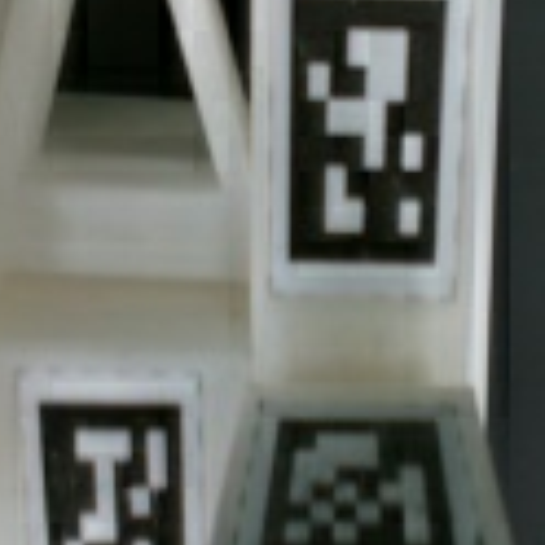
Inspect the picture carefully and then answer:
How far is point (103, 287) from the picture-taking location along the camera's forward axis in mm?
106

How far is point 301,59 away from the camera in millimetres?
93

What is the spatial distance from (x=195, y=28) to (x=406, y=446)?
0.152ft

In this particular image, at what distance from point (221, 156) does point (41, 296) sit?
29 millimetres

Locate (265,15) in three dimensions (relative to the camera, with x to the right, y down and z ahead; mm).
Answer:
(-1, -19, 92)

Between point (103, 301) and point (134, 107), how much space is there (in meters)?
0.032

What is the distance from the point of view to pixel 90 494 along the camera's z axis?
0.104 m

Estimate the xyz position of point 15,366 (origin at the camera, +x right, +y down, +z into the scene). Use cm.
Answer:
(-3.7, 0.8, 10.1)

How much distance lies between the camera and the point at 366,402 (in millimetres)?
83

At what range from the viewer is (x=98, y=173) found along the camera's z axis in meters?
0.109

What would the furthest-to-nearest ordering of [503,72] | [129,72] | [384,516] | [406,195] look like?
[503,72]
[129,72]
[406,195]
[384,516]

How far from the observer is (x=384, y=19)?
0.300ft

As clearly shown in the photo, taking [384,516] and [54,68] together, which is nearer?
[384,516]

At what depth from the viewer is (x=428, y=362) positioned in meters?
0.099

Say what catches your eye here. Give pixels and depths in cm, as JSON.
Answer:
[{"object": "small tagged block", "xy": [345, 525], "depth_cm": 7.0}]

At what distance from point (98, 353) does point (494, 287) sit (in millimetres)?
131

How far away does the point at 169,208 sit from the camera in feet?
0.344

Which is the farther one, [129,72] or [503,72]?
[503,72]
